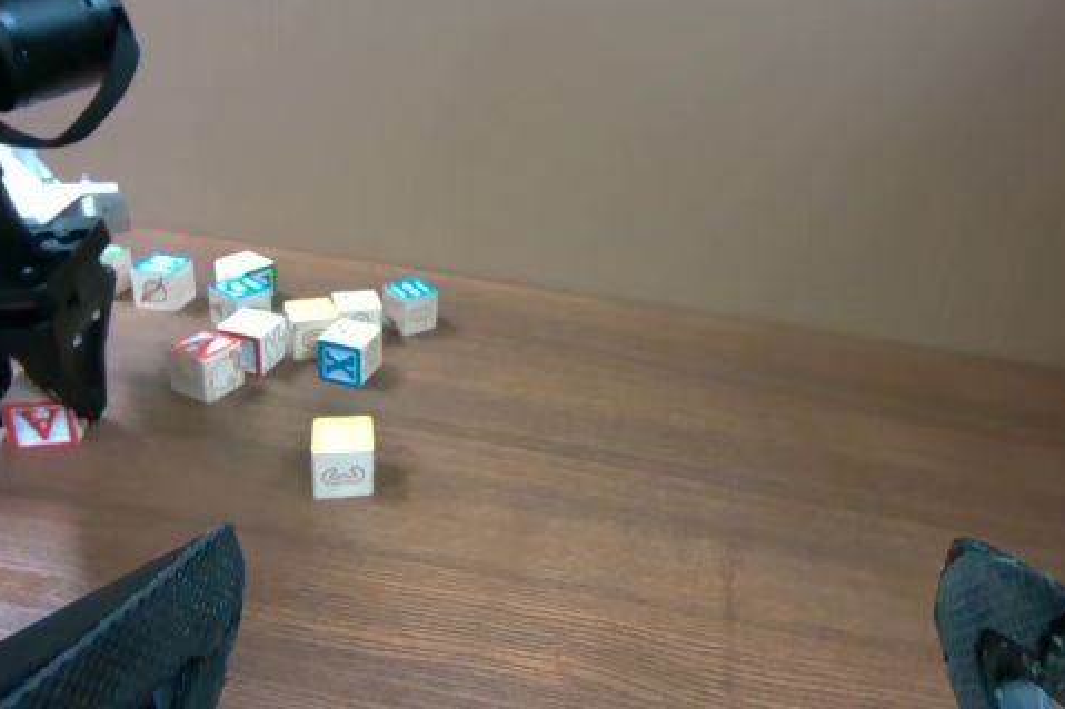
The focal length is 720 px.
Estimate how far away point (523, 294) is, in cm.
62.3
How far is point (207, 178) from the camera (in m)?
0.624
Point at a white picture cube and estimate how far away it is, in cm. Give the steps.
Position in the image: (254, 327)
Opposite edges: (240, 308), (277, 361)
Span in pixels = sqrt((277 - 240)^2 + (361 - 308)^2) = 65 px
Physical span ≈ 4.3 cm
Distance from the camera = focal length * physical span / span in pixels = 720 * 4.3 / 65 = 47.6 cm
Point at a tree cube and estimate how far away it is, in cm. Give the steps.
Position in the image: (343, 434)
Opposite edges: (342, 418), (342, 496)
Span in pixels = 496 - 418 = 78 px
Physical span ≈ 3.9 cm
Distance from the camera = focal length * physical span / span in pixels = 720 * 3.9 / 78 = 36.0 cm
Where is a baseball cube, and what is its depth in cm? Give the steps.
Position in the image: (412, 296)
Opposite edges: (410, 278), (410, 334)
Span in pixels = 334 - 278 = 56 px
Physical span ≈ 4.1 cm
Distance from the camera = focal length * physical span / span in pixels = 720 * 4.1 / 56 = 52.7 cm
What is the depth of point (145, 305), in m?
0.511
